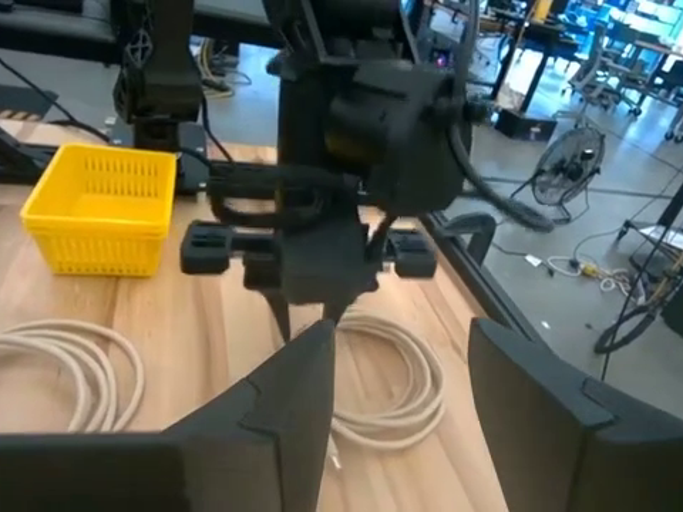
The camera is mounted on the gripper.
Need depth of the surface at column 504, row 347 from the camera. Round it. approximately 0.09 meters
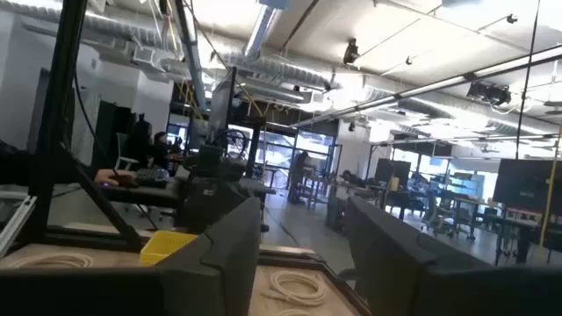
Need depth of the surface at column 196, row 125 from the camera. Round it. approximately 5.15 meters
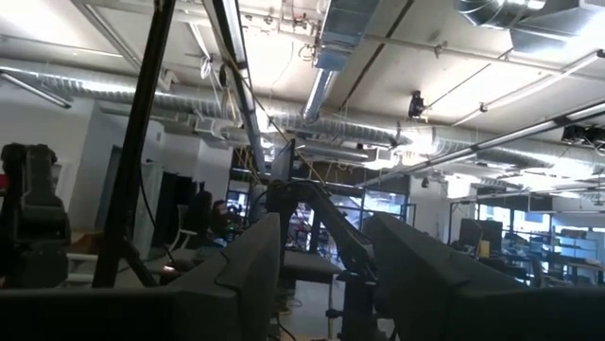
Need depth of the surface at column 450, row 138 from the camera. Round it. approximately 4.46 meters
